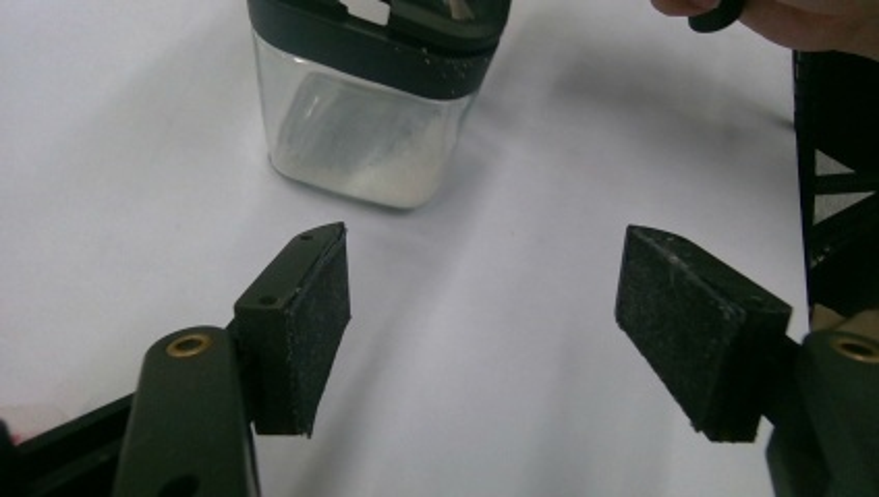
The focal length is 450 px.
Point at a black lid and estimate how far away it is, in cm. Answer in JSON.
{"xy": [426, 54], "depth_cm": 12.1}
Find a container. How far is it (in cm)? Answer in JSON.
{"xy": [370, 83], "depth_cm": 13.4}
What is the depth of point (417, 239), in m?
0.186
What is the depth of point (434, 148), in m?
0.156
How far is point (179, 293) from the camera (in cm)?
15.3
